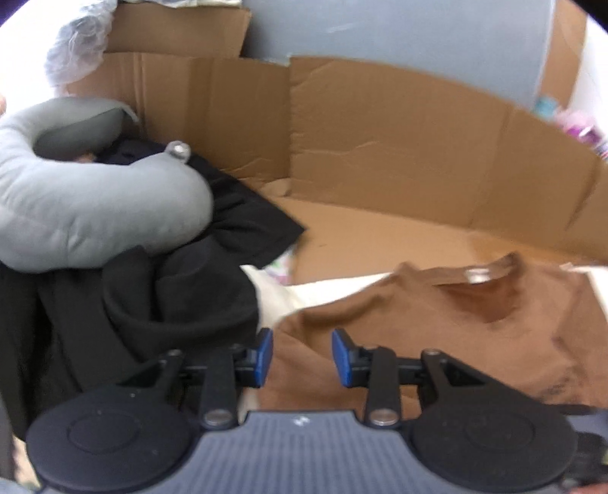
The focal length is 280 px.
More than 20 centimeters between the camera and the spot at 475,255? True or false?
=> true
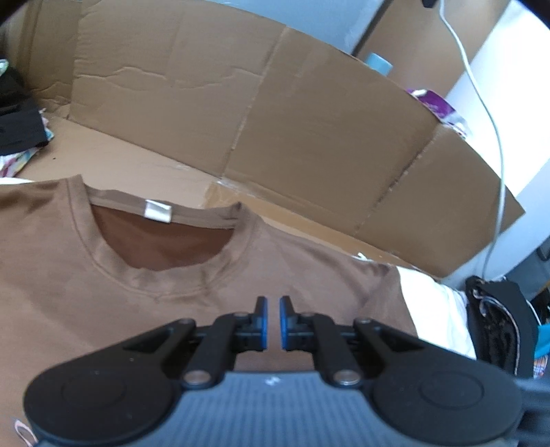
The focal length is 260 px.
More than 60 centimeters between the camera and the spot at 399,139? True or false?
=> false
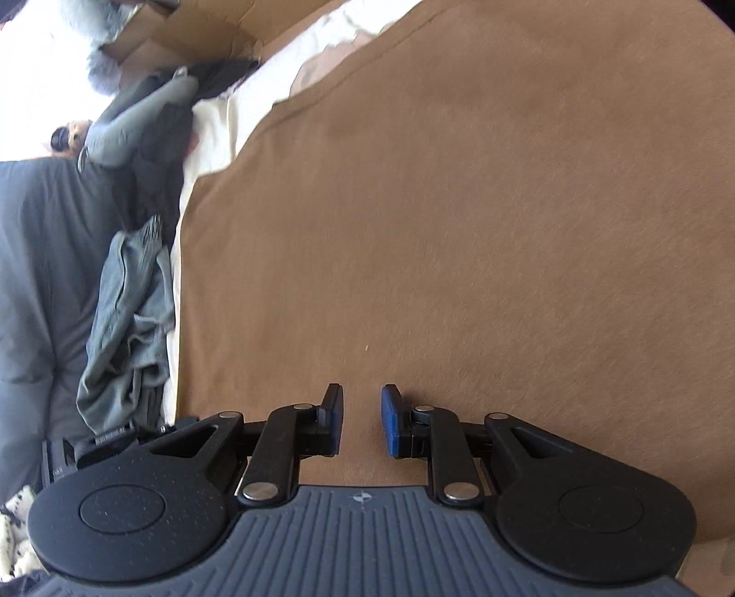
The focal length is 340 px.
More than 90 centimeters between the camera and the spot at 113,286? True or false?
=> false
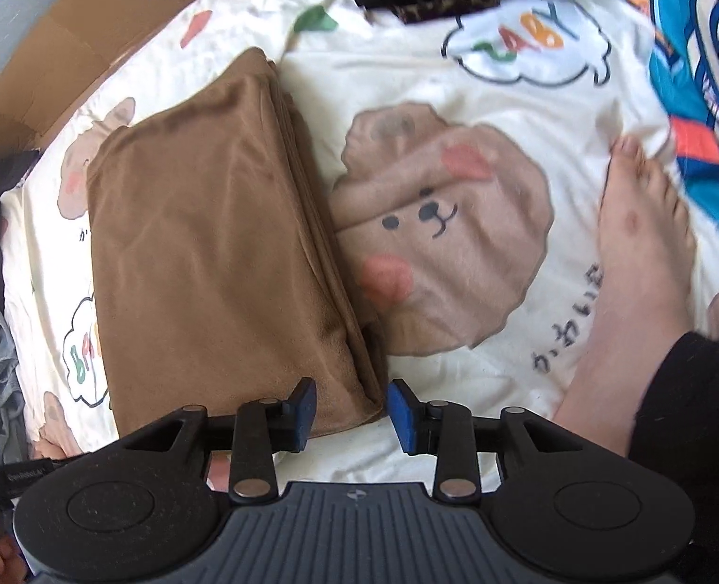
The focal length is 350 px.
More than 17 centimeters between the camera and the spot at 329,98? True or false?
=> true
